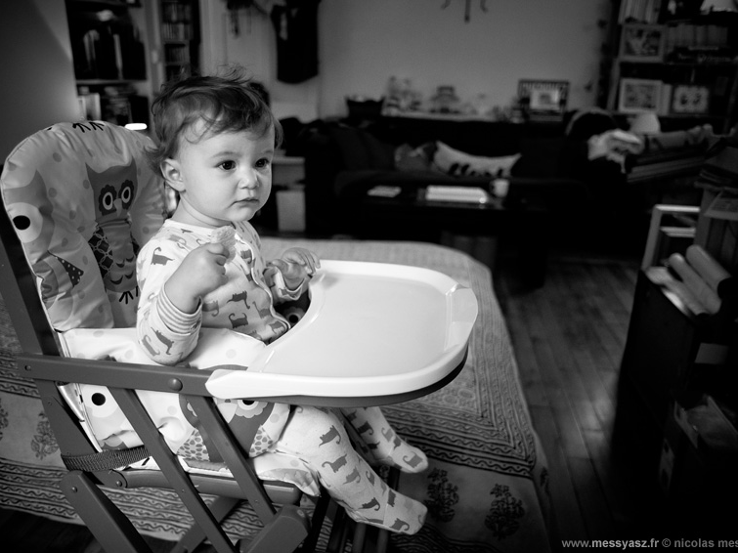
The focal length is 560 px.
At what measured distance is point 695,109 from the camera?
4935 millimetres

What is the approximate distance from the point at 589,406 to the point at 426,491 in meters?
1.09

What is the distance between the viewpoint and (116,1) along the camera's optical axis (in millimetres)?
3971

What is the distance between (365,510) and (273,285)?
0.45 meters

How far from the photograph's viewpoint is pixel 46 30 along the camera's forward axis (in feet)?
8.07

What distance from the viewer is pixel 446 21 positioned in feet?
17.5

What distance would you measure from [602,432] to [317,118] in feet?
13.5

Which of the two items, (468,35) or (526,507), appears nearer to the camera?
(526,507)

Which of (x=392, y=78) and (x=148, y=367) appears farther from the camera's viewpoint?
(x=392, y=78)

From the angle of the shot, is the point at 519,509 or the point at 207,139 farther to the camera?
the point at 519,509

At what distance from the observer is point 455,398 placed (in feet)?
4.83

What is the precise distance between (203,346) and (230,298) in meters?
0.12

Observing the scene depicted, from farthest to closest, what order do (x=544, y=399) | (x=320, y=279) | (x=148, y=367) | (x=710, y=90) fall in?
(x=710, y=90) > (x=544, y=399) > (x=320, y=279) > (x=148, y=367)

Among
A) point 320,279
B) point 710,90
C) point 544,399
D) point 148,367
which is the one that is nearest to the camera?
point 148,367

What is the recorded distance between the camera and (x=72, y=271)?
35.4 inches

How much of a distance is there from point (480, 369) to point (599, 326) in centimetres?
149

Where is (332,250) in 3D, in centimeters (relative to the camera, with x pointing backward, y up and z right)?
(-233, 11, -15)

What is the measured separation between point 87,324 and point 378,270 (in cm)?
57

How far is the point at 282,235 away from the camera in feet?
14.0

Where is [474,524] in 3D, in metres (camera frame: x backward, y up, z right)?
(-1.24, -0.55, 0.23)

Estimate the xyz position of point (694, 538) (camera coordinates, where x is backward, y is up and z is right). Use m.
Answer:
(-1.43, -0.67, 0.83)

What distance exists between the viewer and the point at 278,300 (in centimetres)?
112

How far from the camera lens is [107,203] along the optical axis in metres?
1.02
